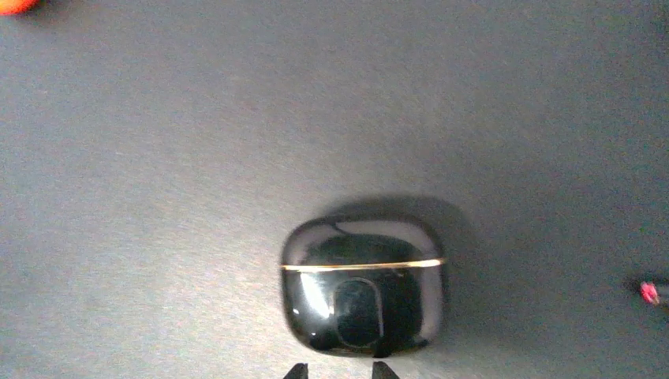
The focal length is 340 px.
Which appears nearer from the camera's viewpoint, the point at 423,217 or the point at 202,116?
the point at 423,217

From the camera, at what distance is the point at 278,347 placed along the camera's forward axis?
0.129 meters

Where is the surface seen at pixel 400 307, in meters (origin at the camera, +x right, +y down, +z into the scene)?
(0.020, 0.034, 0.098)

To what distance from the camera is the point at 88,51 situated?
152 mm

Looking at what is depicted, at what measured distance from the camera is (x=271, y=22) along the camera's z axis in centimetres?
13.1

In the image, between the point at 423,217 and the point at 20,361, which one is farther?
the point at 20,361

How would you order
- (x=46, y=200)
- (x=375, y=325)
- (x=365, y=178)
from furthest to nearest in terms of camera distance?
1. (x=46, y=200)
2. (x=365, y=178)
3. (x=375, y=325)

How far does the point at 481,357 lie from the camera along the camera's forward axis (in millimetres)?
112

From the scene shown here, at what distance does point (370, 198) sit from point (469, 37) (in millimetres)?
64

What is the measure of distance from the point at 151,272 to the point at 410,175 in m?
0.113

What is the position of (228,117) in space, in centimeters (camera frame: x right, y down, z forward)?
(-4.0, -2.9, 13.5)

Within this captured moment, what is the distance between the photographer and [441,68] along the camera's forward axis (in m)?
0.116

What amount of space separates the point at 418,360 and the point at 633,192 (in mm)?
86

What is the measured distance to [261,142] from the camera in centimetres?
13.2

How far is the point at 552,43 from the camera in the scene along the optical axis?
108mm

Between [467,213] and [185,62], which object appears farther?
[185,62]

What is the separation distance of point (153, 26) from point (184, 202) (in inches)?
3.01

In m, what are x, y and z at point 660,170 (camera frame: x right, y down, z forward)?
(0.098, -0.006, 0.101)

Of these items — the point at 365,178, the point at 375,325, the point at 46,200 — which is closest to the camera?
the point at 375,325

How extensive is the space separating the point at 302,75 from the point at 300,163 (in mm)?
33

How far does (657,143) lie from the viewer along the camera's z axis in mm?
101

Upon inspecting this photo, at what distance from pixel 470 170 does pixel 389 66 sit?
4.6 centimetres

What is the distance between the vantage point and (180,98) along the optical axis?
0.461ft
